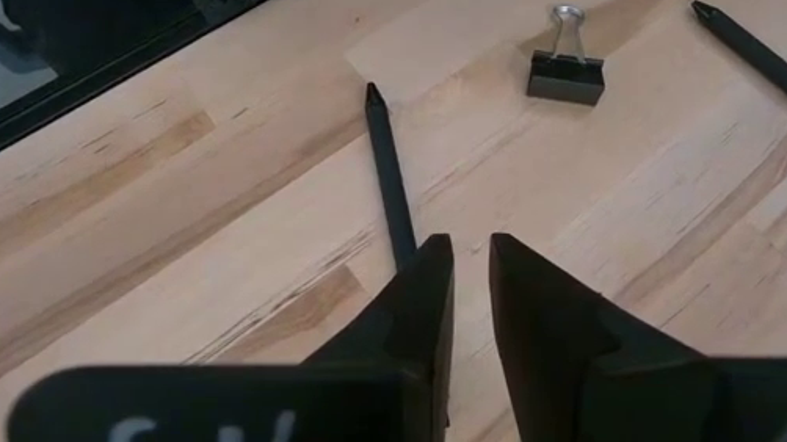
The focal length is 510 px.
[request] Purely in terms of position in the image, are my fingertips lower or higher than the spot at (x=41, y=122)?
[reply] The fingertips are lower in the image.
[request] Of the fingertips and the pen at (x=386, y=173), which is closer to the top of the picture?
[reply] The pen at (x=386, y=173) is closer to the top edge than the fingertips.
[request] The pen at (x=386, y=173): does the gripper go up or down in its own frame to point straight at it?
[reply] It's down in the gripper's frame.
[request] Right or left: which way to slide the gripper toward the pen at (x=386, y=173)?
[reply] Left for the pen at (x=386, y=173).
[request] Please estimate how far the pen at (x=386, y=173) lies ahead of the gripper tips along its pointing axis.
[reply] 4.2 in more.
